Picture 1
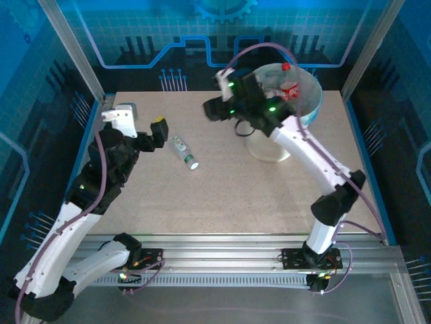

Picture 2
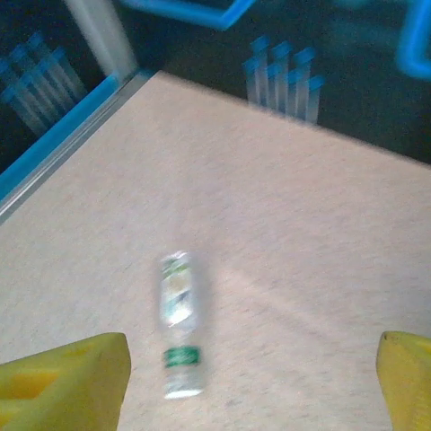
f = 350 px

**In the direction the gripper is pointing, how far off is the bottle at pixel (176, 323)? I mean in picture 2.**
Looks like 23.0 cm.

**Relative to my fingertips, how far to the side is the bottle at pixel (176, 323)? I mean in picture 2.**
Around 8.1 cm left.

